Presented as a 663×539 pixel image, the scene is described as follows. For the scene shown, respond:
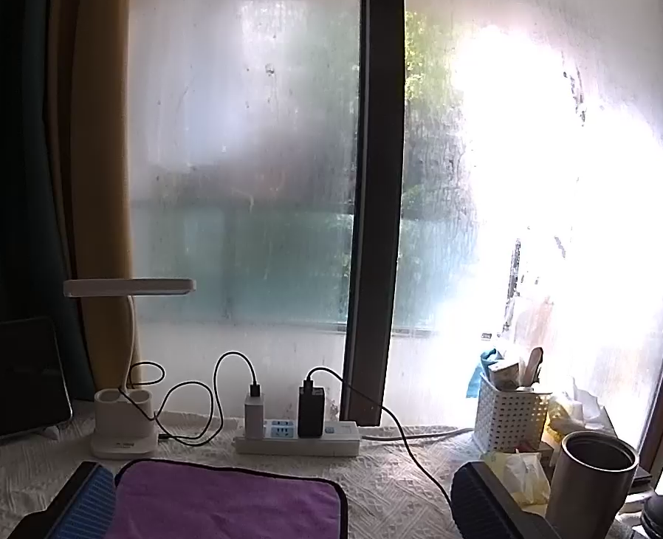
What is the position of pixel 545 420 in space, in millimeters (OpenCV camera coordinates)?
(344, 223, 635)

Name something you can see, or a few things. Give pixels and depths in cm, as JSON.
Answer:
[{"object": "steel tumbler", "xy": [589, 497], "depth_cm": 35.1}]

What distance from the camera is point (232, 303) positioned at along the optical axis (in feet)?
2.758

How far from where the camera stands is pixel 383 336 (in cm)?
82.2

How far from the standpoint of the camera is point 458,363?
864mm

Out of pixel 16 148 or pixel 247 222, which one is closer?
pixel 16 148

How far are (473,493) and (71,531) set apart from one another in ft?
0.297

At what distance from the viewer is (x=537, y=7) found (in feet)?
2.582

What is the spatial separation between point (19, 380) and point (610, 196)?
1.165m

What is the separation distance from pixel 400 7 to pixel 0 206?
791 mm

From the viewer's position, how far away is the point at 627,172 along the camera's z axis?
84.3cm

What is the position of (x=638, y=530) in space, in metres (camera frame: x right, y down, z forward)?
(0.398, 0.298, 0.404)

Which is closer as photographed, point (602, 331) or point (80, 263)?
point (80, 263)

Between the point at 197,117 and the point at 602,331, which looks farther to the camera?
the point at 602,331

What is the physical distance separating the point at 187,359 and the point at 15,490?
0.447 meters

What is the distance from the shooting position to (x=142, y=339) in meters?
0.827

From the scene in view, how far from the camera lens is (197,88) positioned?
0.779 m

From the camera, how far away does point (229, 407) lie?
2.829ft
